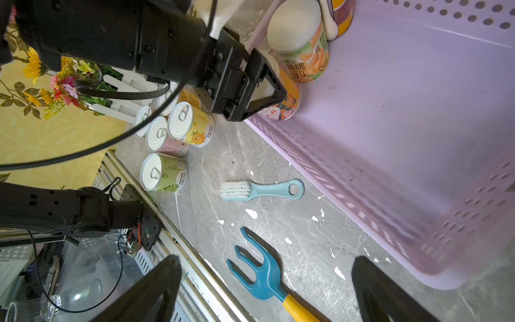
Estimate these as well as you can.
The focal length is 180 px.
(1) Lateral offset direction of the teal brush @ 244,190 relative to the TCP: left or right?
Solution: left
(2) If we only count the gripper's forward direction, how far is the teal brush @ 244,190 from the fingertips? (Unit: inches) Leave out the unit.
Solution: 8.1
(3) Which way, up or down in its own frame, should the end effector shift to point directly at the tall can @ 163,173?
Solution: down
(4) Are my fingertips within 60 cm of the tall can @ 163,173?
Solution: Yes
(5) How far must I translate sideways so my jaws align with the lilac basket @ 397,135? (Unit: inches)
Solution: 7.0 right
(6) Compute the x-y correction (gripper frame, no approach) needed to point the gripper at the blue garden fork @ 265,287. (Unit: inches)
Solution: 0.2 right; 7.7 down
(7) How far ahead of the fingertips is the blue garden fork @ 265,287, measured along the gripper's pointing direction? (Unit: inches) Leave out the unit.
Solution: 4.1
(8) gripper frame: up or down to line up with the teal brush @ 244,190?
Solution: down
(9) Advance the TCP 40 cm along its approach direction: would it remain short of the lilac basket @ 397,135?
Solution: No
